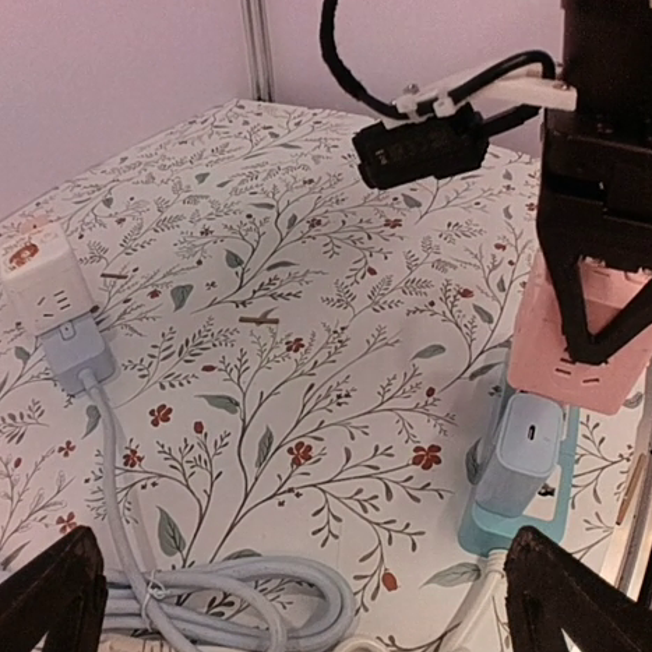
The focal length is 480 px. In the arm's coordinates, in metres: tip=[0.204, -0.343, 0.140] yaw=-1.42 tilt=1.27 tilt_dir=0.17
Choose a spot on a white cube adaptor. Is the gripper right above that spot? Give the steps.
White cube adaptor: at (42, 275)
Going straight down, the gripper lands at: (319, 648)
Gap right in the picture: about -0.186 m
Gap up in the picture: about 0.202 m
Picture right, in the arm's axes = (cos(yaw), sin(yaw)) = (cos(-1.42), sin(-1.42)) = (0.150, -0.989)
Picture up, in the arm's axes = (-sin(yaw), cos(yaw)) = (0.989, 0.150)
Move = gap right * picture right + gap up * picture up = -0.186 * (0.150, -0.989) + 0.202 * (0.989, 0.150) = (0.172, 0.214) m
Goal = tip + move = (0.204, -0.343) + (0.172, 0.214) = (0.376, -0.129) m
Distance to move = sqrt(0.172^2 + 0.214^2) = 0.275 m
Lined up (within 0.02 m)? 0.275 >= 0.02, so no
